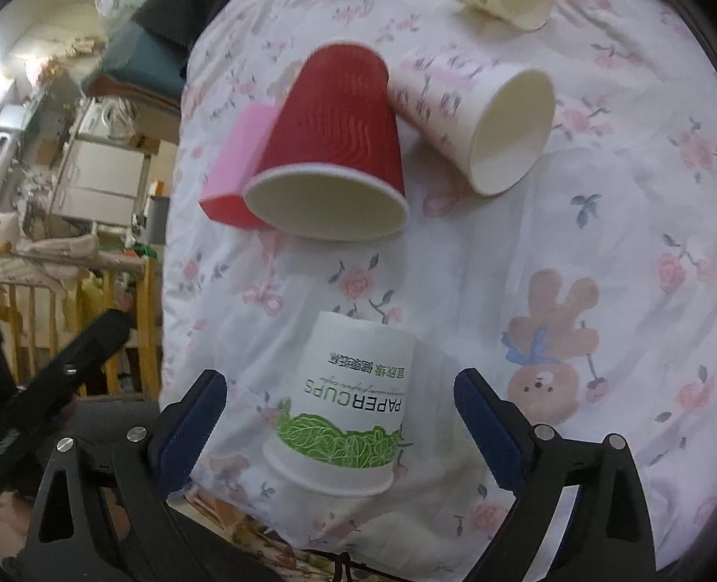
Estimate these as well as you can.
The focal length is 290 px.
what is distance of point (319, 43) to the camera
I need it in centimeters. Roughly 22.3 cm.
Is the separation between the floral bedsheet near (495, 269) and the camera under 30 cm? Yep.
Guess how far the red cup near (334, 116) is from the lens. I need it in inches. Roughly 4.8 in.
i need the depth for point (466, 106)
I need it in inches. Roughly 3.7 in.
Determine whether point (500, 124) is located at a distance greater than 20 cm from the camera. Nope.
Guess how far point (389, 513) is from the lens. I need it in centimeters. Roughly 14.3 cm.
